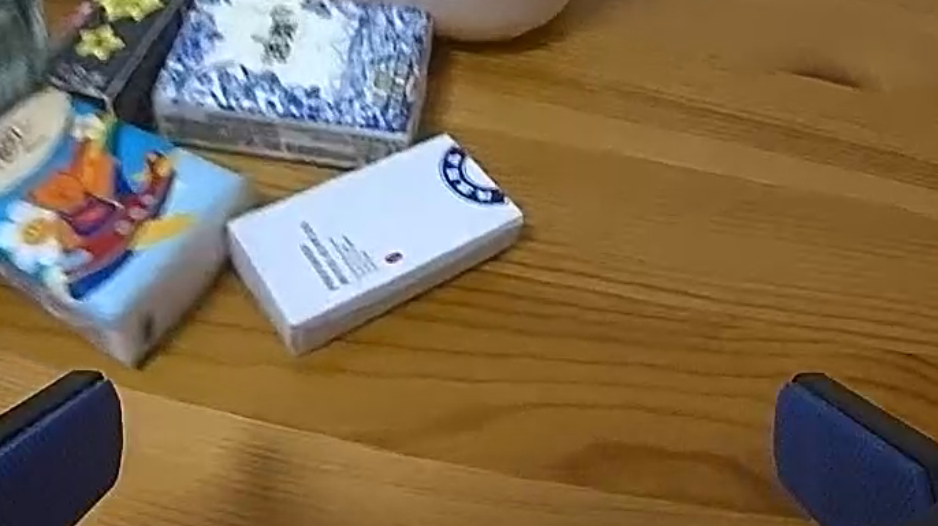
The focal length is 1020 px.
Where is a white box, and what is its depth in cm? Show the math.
Location: (375, 241)
Edges: (252, 296), (488, 175)
Apparent size = √((488 − 252)² + (296 − 175)²) = 265 px
Real size ≈ 6.2 cm
Distance = focal length × real size / apparent size = 1020 × 6.2 / 265 = 23.9 cm
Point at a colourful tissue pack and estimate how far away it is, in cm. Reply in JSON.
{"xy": [101, 227], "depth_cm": 20.9}
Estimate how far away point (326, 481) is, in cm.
19.8
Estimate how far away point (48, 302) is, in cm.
21.0
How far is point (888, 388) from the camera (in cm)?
22.4
